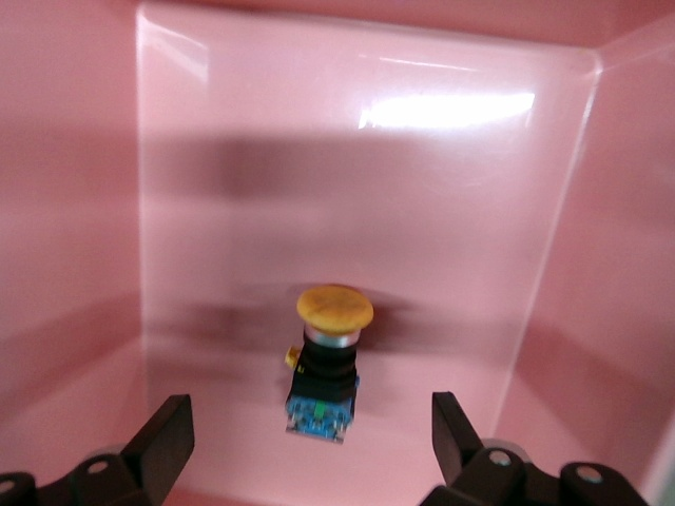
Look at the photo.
Input: Give the depth of pixel (352, 373) relative to the camera. I need it in inches. Leave out the unit.
Output: 8.4
Input: How far do you reckon pixel (466, 445) is from pixel (215, 110)? I need it in inches. Leave out the unit.
Output: 7.1
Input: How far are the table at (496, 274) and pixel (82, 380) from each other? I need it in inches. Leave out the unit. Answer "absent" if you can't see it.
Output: absent
Input: distance camera the button at (327, 358)
I need it in inches. Leave out the unit. Answer "absent" if you can't see it.
Output: 8.0
